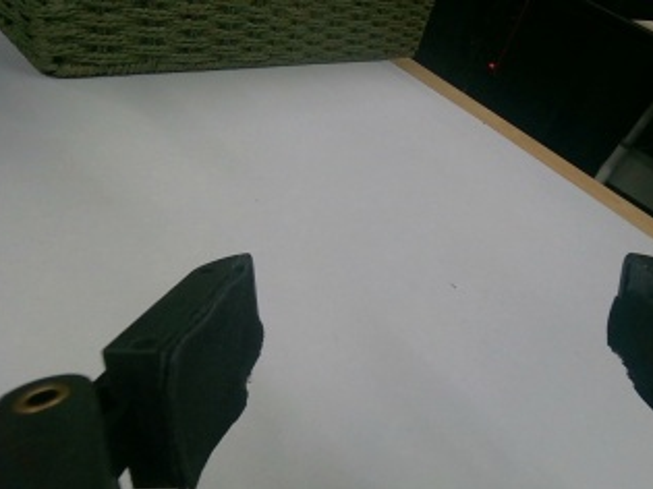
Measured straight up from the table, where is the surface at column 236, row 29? 32mm
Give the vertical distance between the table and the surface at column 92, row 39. 24mm
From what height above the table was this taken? 165mm
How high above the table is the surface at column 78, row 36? 26mm
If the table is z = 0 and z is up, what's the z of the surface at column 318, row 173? 0mm
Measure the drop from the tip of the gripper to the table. 94mm
